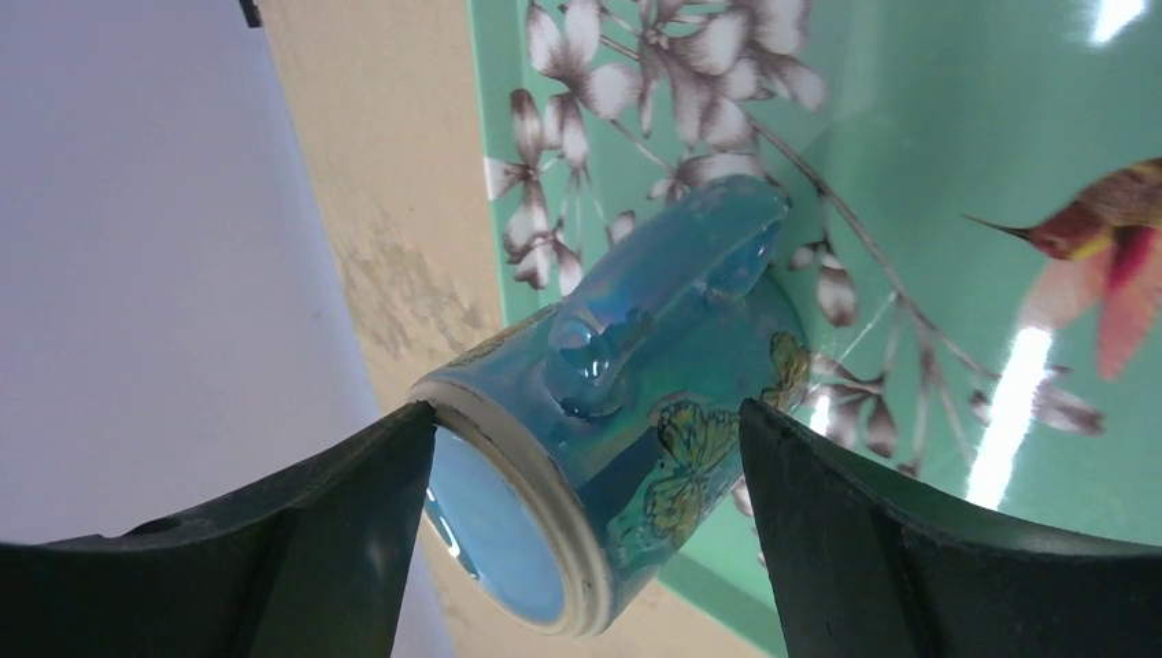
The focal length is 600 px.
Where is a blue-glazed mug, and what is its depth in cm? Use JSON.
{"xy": [587, 466], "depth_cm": 13.1}
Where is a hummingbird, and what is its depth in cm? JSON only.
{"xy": [1099, 243], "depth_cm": 13.9}
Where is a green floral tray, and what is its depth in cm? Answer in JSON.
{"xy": [929, 117], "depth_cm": 15.1}
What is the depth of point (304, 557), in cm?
7.8
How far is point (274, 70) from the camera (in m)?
0.399
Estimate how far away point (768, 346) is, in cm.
17.8
